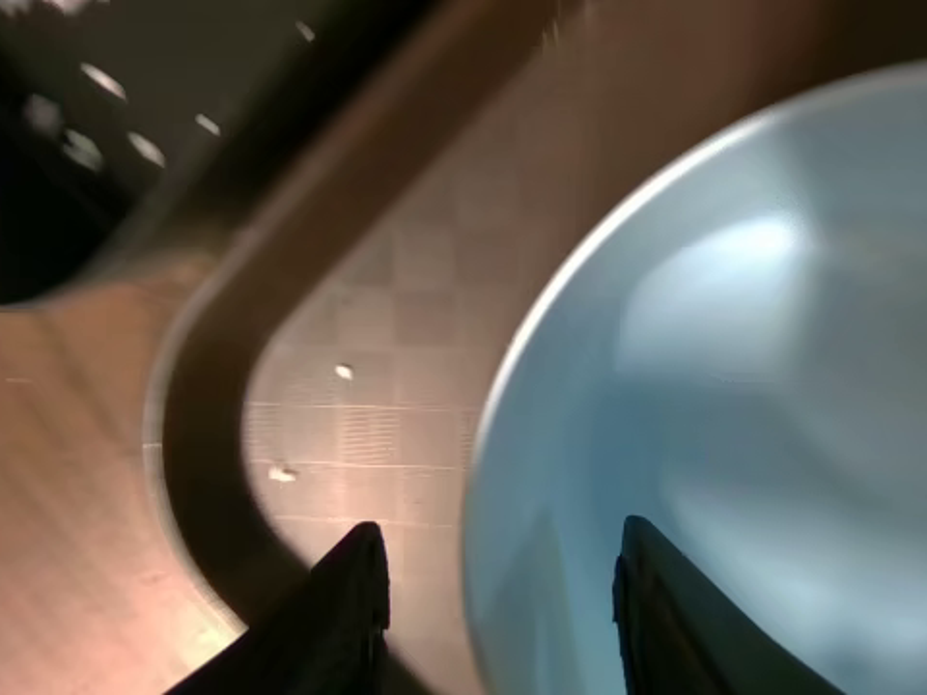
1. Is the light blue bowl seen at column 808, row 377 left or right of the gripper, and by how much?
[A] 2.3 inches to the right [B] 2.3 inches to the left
A
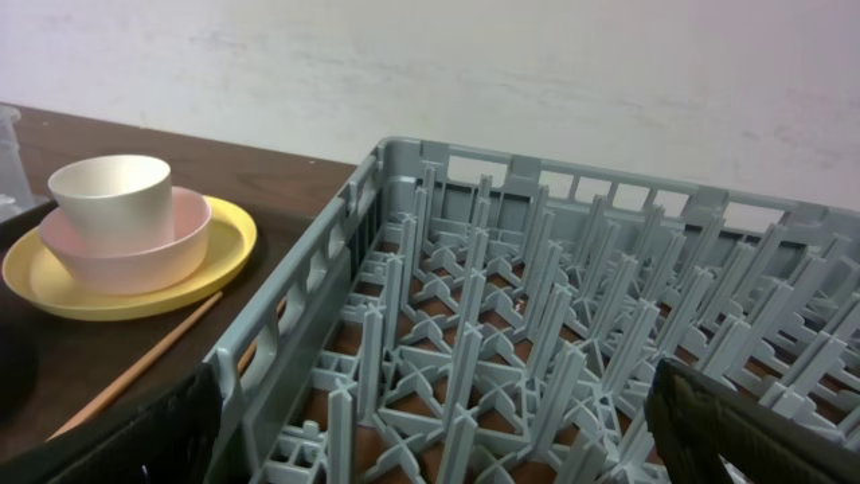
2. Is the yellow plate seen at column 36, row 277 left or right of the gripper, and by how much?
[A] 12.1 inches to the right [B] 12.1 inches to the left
B
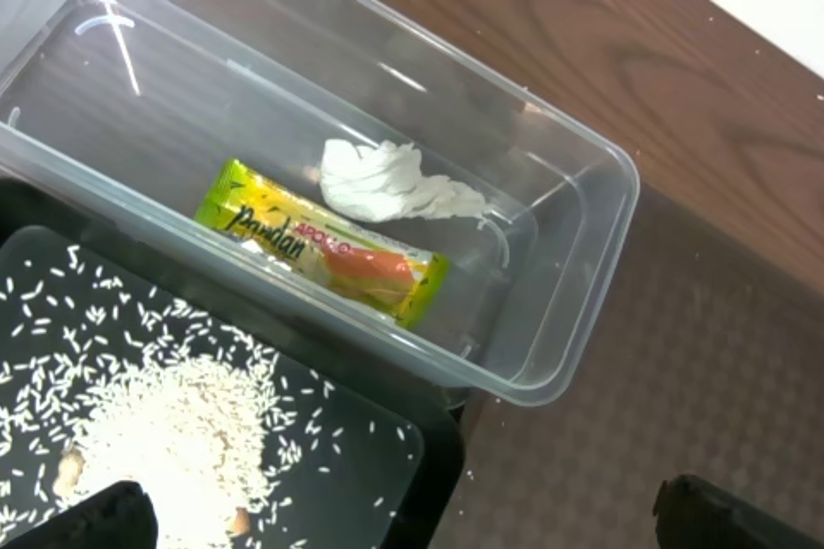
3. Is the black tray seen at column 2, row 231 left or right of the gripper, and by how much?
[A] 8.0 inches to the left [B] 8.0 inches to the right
A
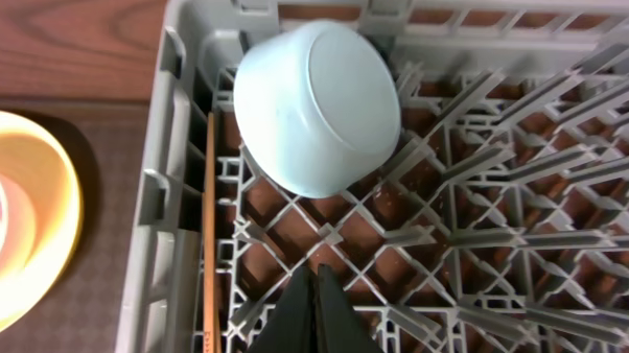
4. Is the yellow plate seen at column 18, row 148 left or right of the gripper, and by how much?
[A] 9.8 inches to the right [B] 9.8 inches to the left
B
